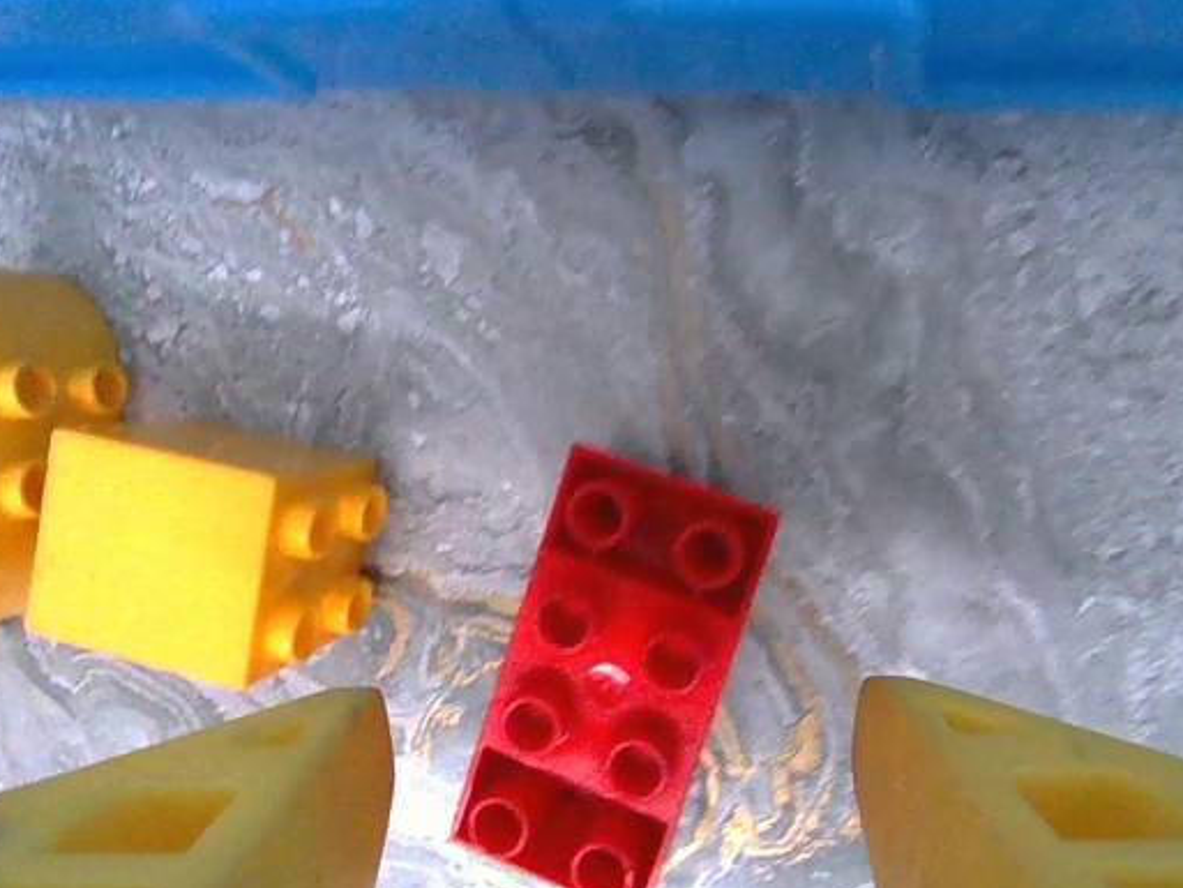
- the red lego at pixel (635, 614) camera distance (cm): 12.8
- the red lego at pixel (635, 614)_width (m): 0.031
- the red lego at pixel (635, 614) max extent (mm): 62
